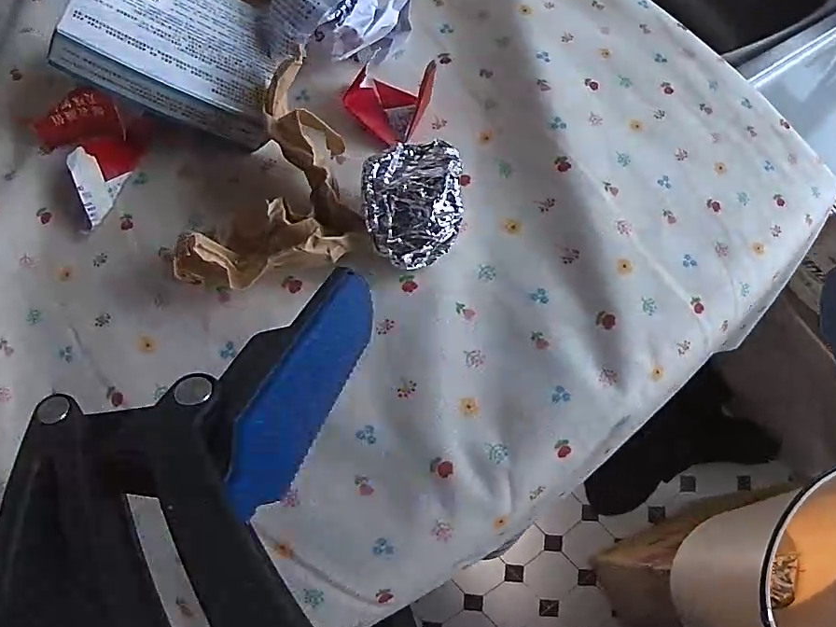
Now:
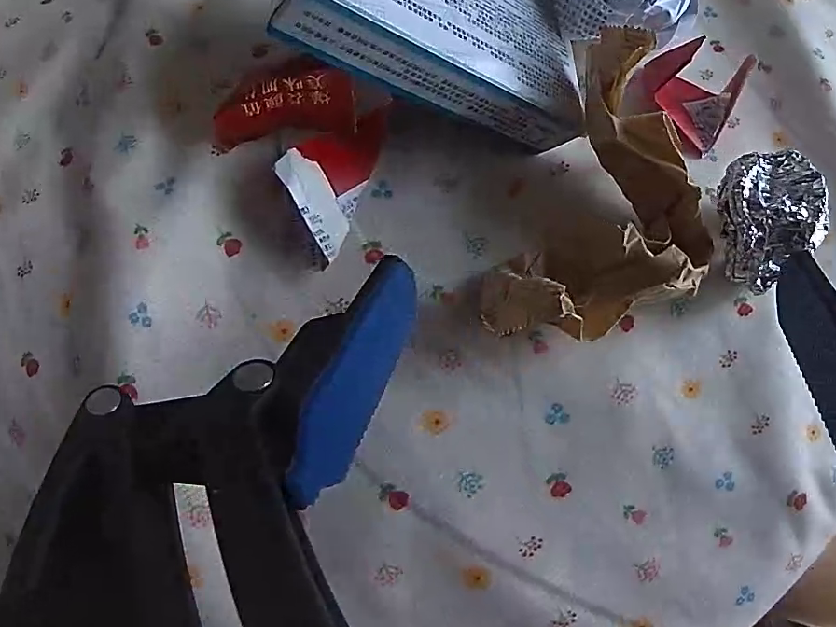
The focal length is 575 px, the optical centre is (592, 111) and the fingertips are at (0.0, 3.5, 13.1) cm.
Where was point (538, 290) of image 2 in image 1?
[201, 246]
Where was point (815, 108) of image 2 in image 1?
[527, 107]
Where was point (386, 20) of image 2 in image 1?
[109, 52]
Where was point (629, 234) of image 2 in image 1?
[273, 207]
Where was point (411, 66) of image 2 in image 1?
[133, 83]
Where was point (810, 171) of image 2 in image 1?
[441, 160]
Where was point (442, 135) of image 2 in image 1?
[188, 138]
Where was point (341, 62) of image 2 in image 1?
[96, 84]
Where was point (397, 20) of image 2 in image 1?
[117, 51]
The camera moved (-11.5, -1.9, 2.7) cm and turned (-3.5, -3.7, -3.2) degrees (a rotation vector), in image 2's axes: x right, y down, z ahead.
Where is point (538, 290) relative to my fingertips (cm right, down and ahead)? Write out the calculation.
Match in image 1: (201, 246)
Lens distortion: too large to triangulate
Depth by eye ≈ 14.5 cm
Right of the camera ≈ -1.4 cm
Down from the camera ≈ 4.7 cm
From the fingertips = (right, down, depth) − fingertips = (-1.4, 4.7, 14.5) − (0.0, 3.5, 13.1) = (-1.4, 1.2, 1.4) cm
Between the fingers? maybe
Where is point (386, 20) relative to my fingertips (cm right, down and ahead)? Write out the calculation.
Match in image 1: (109, 52)
Lens distortion: too large to triangulate
Depth by eye ≈ 13.8 cm
Right of the camera ≈ -5.2 cm
Down from the camera ≈ -2.3 cm
From the fingertips = (right, down, depth) − fingertips = (-5.2, -2.3, 13.8) − (0.0, 3.5, 13.1) = (-5.2, -5.8, 0.7) cm
Between the fingers? no
